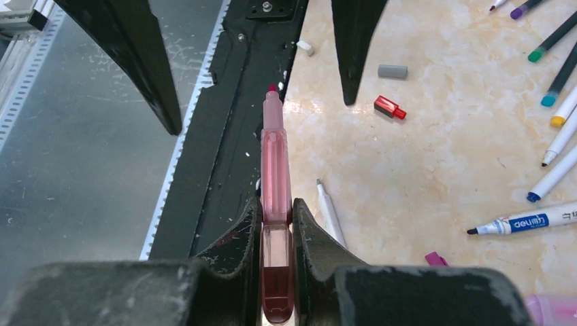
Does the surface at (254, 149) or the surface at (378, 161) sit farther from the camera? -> The surface at (254, 149) is further away.
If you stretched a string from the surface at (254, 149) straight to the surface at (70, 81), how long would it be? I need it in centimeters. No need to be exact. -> ~37 centimetres
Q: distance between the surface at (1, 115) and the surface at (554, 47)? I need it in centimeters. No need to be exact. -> It comes to 81 centimetres.
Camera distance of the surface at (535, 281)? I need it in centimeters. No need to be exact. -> The surface at (535, 281) sits about 24 centimetres away.
